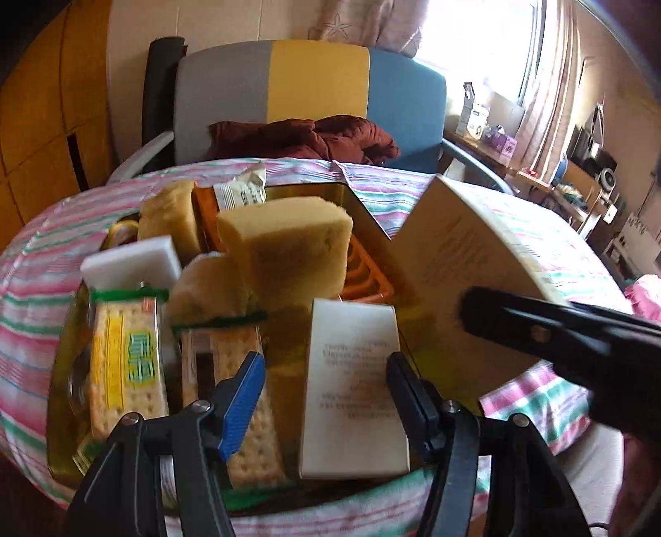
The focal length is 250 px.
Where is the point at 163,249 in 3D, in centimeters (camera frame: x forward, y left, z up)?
(15.9, 11.9, 2.9)

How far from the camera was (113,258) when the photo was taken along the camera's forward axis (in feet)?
0.48

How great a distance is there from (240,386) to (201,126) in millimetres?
1001

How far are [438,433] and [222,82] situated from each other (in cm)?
106.3

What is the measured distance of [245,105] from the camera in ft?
2.33

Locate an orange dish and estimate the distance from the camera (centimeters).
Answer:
(368, 281), 20.8 centimeters

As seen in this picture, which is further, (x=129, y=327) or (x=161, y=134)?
(x=161, y=134)

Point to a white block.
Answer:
[132,260]

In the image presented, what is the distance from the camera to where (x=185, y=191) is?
0.19 m

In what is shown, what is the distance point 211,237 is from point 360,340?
0.15m

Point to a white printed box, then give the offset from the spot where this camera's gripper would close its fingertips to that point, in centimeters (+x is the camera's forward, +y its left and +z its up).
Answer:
(351, 388), offset (-1.9, -1.3, -1.2)

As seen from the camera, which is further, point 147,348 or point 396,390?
point 147,348

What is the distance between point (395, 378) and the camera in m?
0.10

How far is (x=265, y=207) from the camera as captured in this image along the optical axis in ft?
0.54

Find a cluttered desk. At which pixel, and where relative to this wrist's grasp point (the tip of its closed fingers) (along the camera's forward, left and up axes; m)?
[496,141], offset (0.892, -0.981, 0.879)

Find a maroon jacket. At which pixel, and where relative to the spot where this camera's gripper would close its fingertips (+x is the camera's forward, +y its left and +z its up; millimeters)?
(306, 136), offset (405, 45, 402)

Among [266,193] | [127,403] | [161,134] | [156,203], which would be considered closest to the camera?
[127,403]

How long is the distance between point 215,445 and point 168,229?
17.3cm

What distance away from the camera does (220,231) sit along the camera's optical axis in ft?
0.54

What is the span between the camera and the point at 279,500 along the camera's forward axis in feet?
0.36

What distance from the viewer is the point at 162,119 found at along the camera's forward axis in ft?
2.26

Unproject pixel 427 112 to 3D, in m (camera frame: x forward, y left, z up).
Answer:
(0.801, -0.425, 0.728)

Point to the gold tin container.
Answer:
(58, 372)
